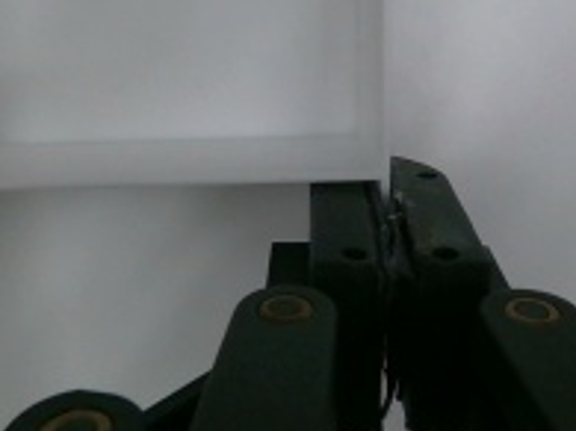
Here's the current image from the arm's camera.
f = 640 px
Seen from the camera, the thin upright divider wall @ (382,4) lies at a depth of 4 in.
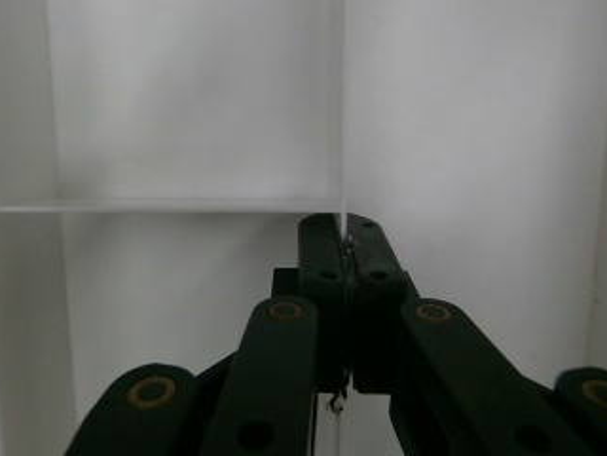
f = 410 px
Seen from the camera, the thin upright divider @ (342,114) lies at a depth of 4 in.
